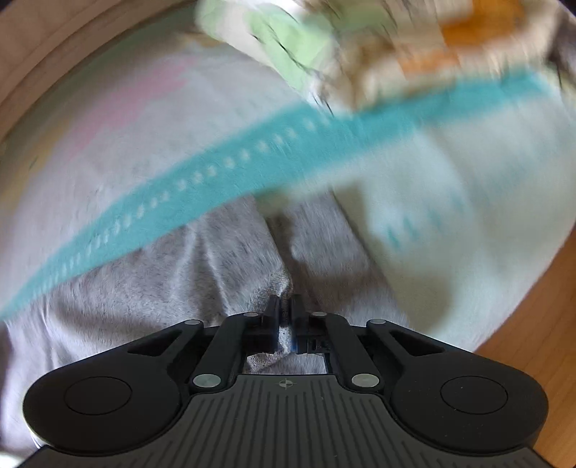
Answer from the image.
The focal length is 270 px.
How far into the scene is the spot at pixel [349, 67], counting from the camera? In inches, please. approximately 7.8 in
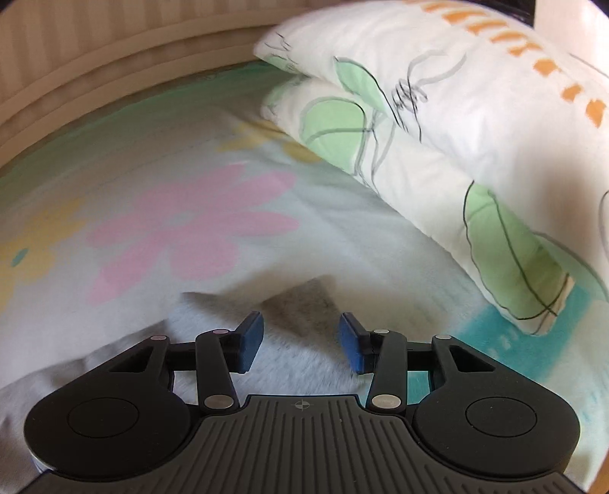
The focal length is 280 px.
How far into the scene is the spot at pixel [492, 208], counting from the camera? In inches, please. approximately 8.0 in
